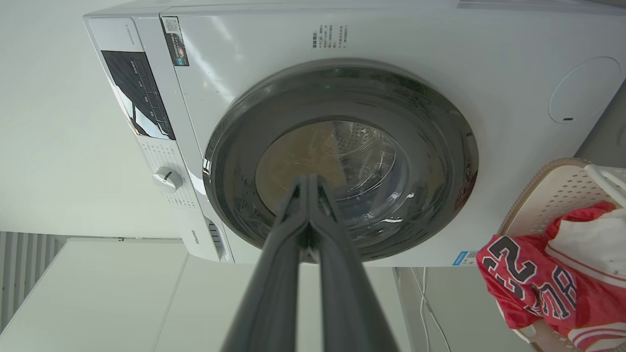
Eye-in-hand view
farthest of pixel [95, 82] and pixel [256, 219] - Pixel [95, 82].
camera depth of pixel [4, 212] - 1.56m.
depth at the door at [447, 154] - 0.44m.
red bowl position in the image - Not in frame.
